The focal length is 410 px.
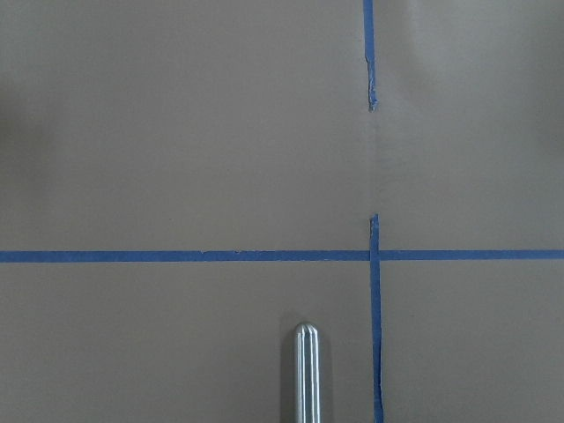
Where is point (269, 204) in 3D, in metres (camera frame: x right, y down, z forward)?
(-0.013, -0.009, 0.392)

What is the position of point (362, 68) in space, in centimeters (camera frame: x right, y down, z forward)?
(8.2, -15.0, 42.1)

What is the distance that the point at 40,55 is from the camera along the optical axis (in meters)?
0.373

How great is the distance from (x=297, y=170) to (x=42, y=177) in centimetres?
23.0

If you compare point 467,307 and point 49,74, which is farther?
point 467,307

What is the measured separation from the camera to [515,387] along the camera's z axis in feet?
1.348

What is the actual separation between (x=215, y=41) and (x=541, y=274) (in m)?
0.409

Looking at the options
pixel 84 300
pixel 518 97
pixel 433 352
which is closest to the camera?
pixel 84 300

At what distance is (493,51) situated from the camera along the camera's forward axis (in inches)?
17.59

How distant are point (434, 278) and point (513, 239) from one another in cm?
9.9

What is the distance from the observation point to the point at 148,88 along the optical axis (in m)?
0.385

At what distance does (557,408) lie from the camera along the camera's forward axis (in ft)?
1.364

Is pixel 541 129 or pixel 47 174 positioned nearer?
pixel 47 174

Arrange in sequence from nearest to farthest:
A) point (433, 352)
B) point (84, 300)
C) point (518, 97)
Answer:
point (84, 300), point (433, 352), point (518, 97)

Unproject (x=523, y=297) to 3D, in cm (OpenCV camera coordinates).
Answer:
(24.9, 8.6, 42.2)

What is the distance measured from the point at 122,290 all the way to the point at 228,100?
0.201 meters

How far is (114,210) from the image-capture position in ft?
1.212

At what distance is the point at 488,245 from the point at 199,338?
0.303 meters

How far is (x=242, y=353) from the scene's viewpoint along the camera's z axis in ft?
1.227

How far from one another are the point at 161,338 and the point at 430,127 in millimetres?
335

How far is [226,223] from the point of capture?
15.12 inches

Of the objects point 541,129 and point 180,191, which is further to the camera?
point 541,129

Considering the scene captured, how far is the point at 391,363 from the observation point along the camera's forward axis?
0.394 metres
